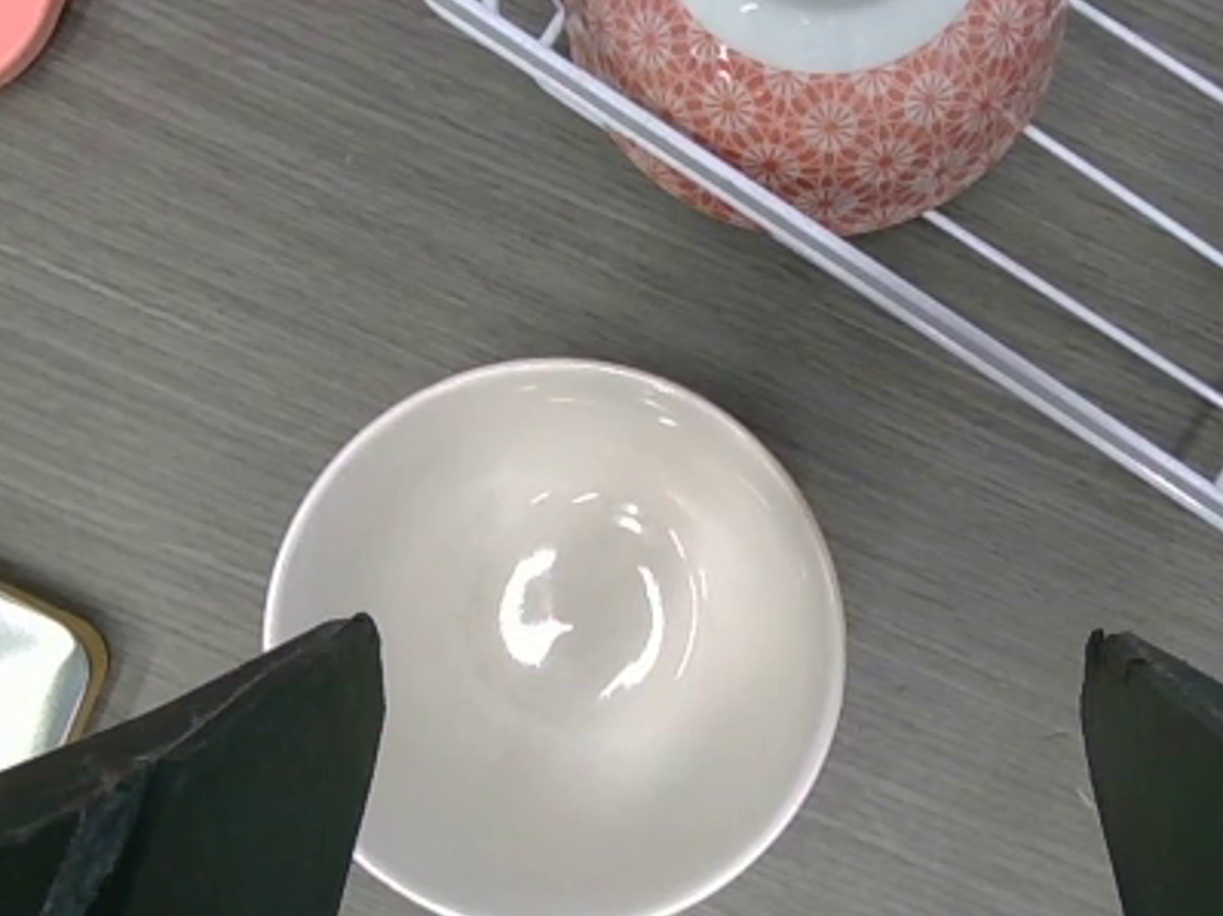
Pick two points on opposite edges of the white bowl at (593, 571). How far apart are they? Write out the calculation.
True size: about 11.5 cm
Edges: (454, 381), (680, 907)
Apparent size = sqrt((680 - 454)^2 + (907 - 381)^2) = 572 px
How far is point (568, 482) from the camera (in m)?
0.29
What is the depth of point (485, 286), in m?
0.30
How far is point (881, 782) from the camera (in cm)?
30.7
